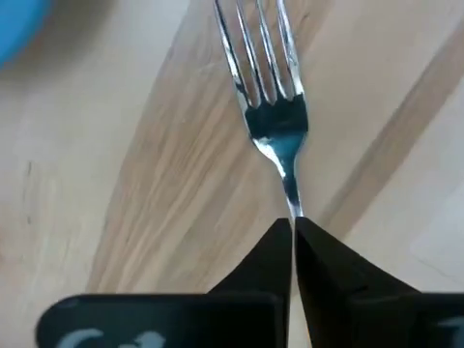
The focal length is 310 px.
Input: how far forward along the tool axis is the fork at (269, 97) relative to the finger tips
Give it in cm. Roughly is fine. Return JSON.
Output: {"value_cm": 2}
